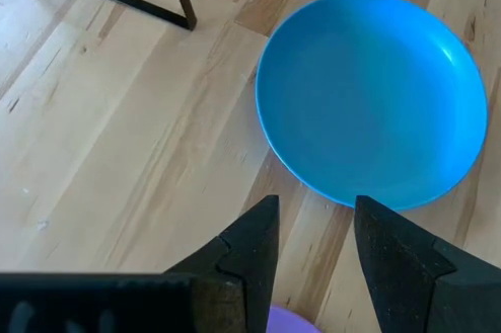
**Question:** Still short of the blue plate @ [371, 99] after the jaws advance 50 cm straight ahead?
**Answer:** No

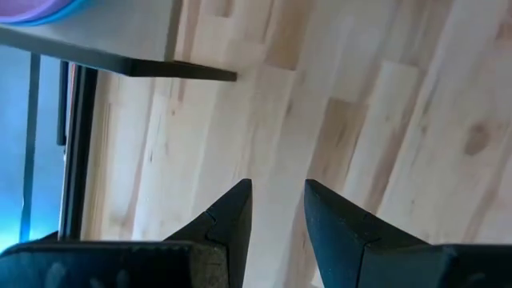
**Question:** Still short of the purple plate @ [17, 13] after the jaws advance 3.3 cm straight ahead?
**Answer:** Yes

